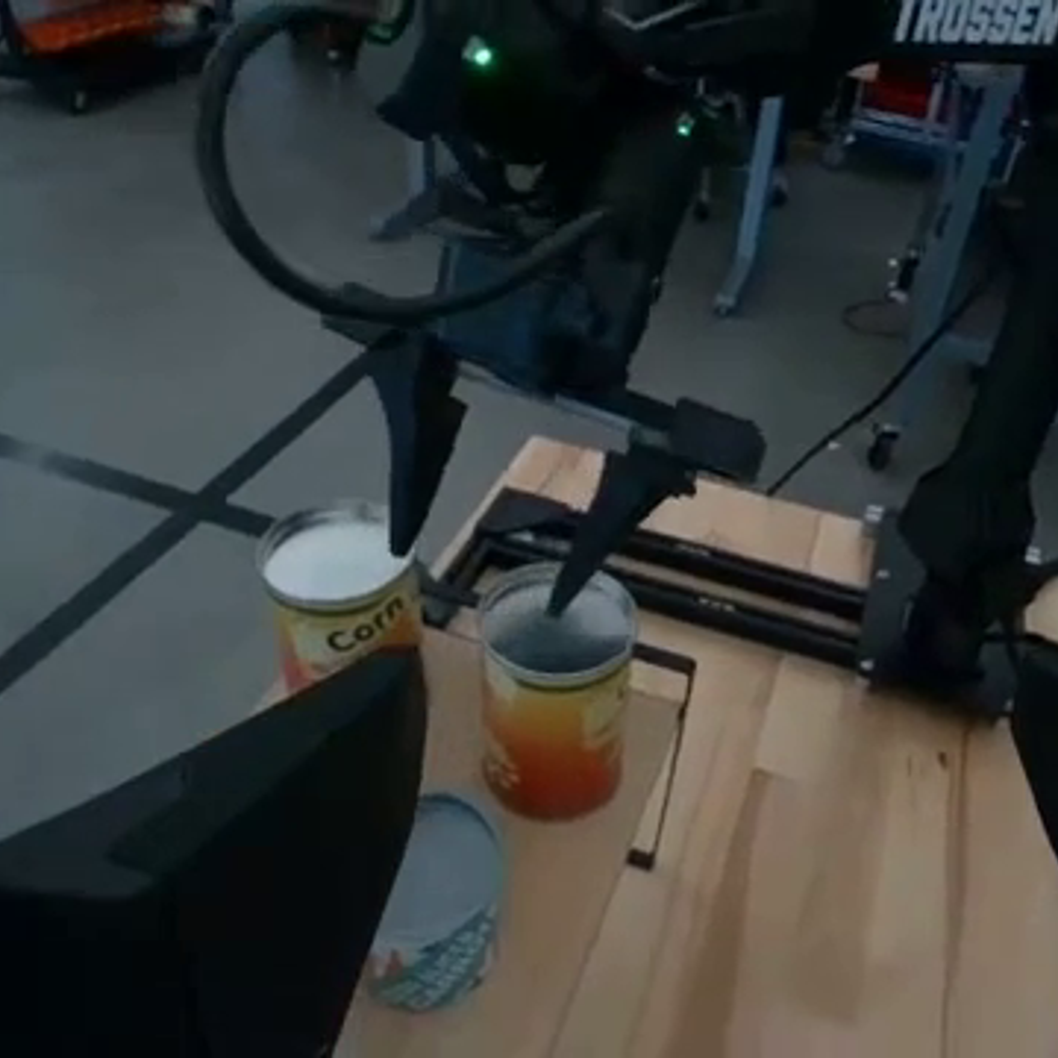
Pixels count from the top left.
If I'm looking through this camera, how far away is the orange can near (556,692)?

14.9 inches.

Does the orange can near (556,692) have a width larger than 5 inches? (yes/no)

No.

